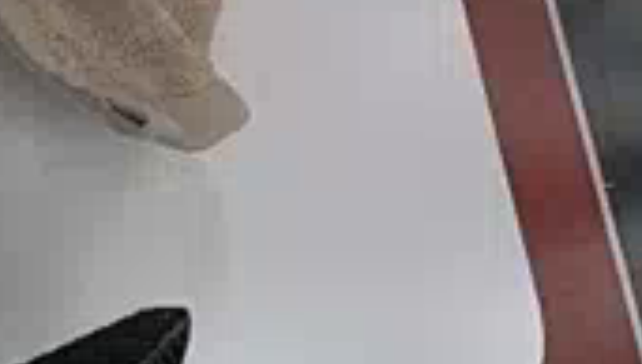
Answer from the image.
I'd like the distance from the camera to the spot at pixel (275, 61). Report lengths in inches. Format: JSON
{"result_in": 15.5}
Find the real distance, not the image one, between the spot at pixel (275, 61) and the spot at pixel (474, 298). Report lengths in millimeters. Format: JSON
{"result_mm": 181}
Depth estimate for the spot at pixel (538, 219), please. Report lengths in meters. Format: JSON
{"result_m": 2.513}
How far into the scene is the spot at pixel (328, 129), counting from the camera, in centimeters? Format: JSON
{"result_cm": 41.0}
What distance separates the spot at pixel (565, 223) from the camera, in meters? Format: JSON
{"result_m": 2.669}
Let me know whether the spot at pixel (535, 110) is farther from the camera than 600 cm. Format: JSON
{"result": false}
